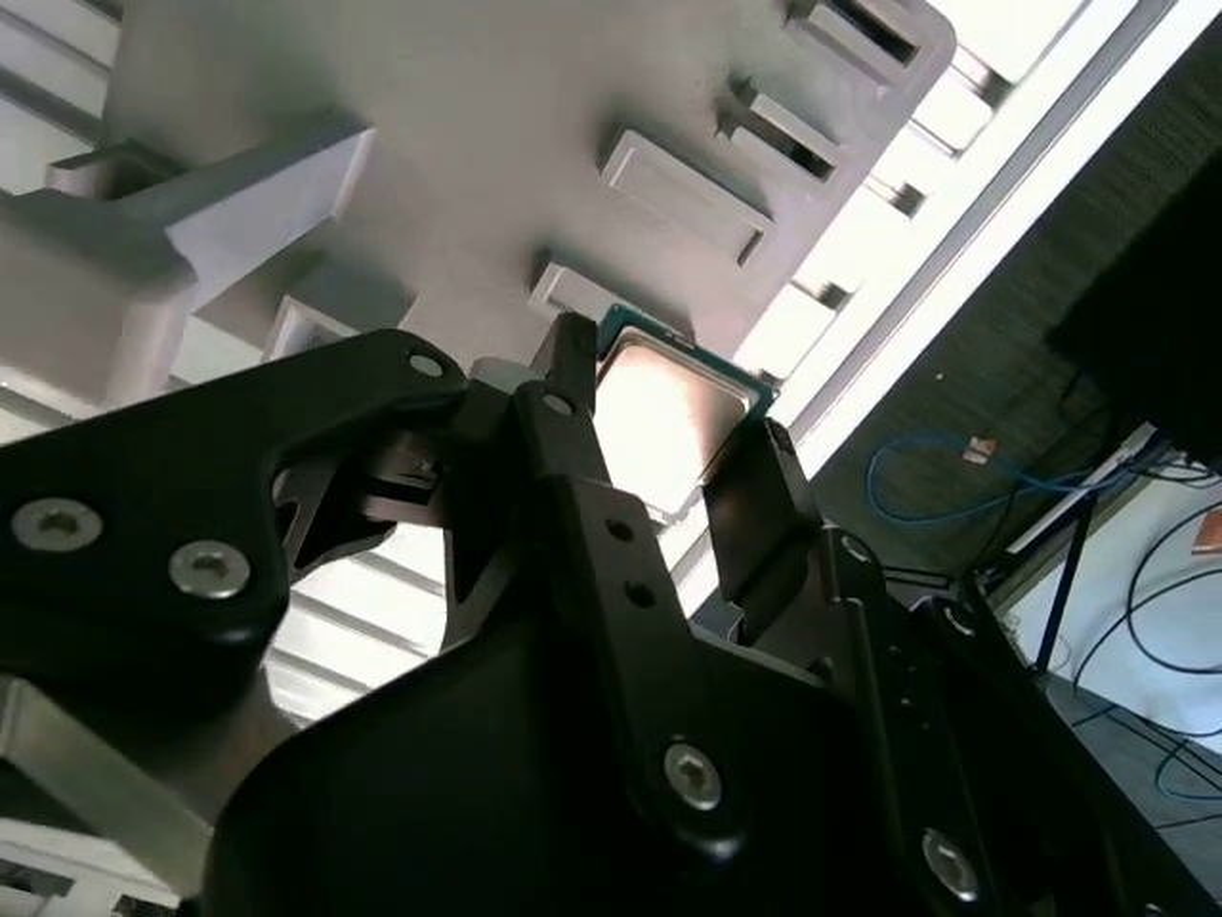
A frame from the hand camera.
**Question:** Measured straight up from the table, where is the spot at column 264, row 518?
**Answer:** 19.5 centimetres

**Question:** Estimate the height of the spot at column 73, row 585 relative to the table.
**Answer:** 20.9 centimetres

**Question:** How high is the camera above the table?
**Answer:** 25.4 centimetres

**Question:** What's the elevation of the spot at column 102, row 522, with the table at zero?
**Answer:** 20.2 centimetres

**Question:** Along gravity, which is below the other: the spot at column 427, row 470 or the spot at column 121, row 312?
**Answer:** the spot at column 121, row 312

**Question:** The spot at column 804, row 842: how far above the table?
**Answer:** 21.7 centimetres

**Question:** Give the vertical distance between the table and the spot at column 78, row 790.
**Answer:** 21.7 centimetres

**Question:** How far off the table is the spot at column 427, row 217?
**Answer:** 0.0 centimetres

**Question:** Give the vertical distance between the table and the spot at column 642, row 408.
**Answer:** 12.5 centimetres

